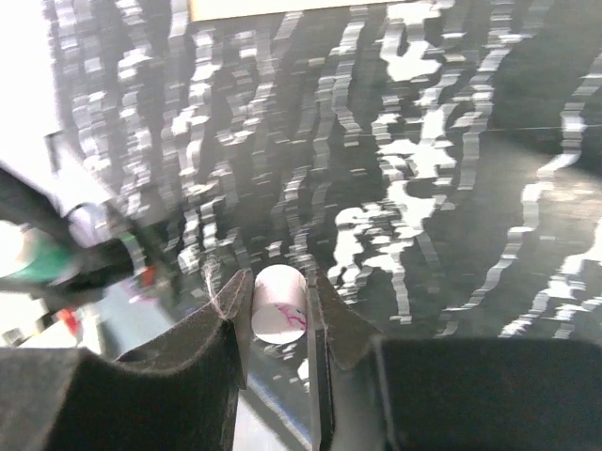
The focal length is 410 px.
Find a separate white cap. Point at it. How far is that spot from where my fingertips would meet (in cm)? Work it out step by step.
Where the fingertips would meet: at (280, 278), depth ~ 14.9 cm
Separate white cap: at (279, 286), depth ~ 13.0 cm
Forward = object depth - fingertip depth = 13.0 - 14.9 = -1.9 cm
Right of the fingertips ~ 0.1 cm
Down from the fingertips ~ 0.0 cm
Distance = sqrt(forward**2 + right**2 + down**2) = sqrt((-1.9)**2 + 0.1**2 + 0.0**2) = 1.9 cm
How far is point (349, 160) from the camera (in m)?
0.275
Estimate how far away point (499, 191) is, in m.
0.214
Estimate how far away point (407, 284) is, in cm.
27.7
